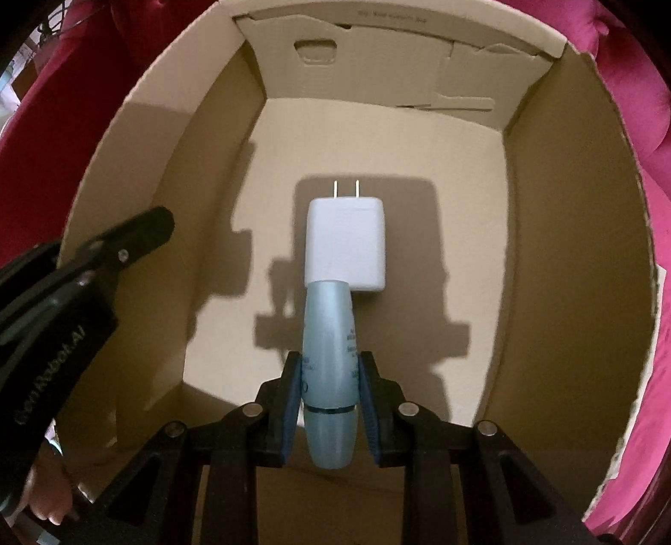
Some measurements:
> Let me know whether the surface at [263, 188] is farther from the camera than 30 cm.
No.
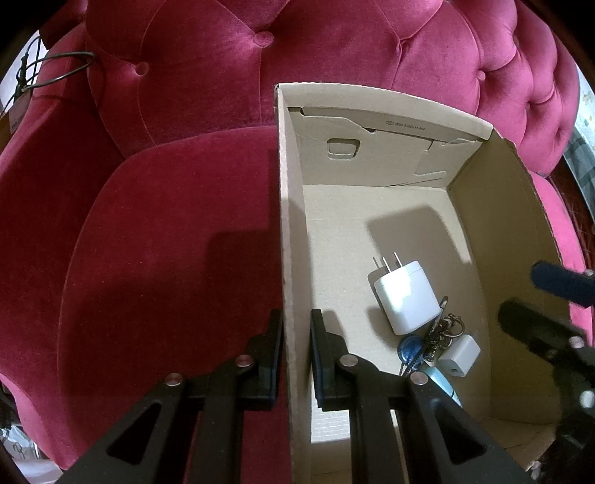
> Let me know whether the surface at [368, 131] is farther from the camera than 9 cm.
Yes.
